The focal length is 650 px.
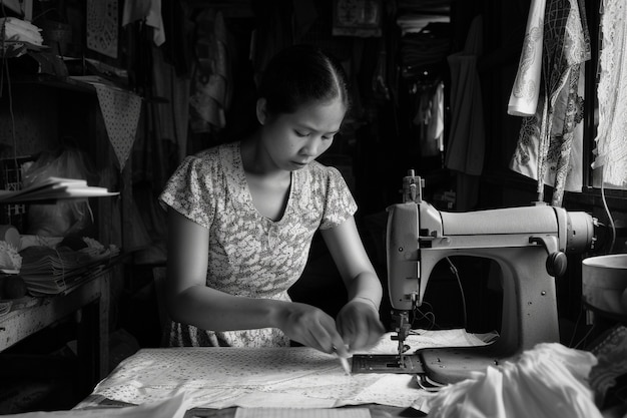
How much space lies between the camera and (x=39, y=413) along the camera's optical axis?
1.10m

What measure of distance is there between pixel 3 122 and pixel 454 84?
246 cm

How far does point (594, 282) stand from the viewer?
117 cm

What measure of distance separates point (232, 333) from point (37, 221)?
132cm

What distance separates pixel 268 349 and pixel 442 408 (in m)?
0.75

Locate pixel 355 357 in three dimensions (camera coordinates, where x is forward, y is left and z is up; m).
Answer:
(1.51, -0.10, -0.34)

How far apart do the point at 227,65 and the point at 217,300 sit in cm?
365

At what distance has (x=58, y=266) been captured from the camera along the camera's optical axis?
2.21 meters

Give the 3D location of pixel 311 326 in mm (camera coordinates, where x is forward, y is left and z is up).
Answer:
(1360, 3, -243)

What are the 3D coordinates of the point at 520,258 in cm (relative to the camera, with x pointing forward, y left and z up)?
(147, -46, -11)

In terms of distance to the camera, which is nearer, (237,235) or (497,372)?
(497,372)

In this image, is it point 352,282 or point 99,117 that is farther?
point 99,117

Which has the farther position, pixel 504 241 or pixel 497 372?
pixel 504 241

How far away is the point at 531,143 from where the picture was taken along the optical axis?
218 centimetres

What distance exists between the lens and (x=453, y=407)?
918 mm

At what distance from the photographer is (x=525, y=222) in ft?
4.76

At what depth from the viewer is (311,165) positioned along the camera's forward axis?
6.50 ft

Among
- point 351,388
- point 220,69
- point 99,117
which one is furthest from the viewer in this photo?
point 220,69

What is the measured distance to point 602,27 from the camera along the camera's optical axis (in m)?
1.74

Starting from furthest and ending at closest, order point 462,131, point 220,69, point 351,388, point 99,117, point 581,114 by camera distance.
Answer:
point 220,69 → point 462,131 → point 99,117 → point 581,114 → point 351,388

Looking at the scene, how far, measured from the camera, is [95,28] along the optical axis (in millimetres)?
3523

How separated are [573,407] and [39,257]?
186cm

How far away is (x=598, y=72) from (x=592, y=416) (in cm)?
125
